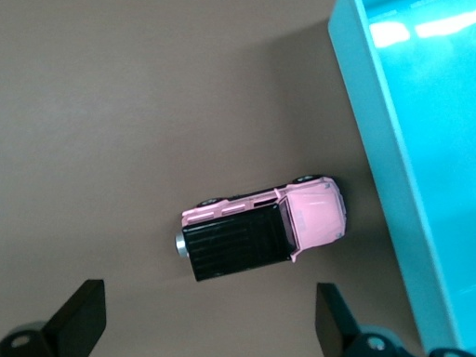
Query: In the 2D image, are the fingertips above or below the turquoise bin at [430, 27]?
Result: Below
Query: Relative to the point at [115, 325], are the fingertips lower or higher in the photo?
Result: Higher
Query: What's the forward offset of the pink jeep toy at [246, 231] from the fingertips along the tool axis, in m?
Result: 0.099 meters
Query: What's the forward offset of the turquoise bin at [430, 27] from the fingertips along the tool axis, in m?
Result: 0.135 meters
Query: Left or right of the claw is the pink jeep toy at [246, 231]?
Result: Right
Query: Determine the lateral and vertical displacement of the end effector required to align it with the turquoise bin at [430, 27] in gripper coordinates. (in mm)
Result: 165 millimeters right / 149 millimeters up
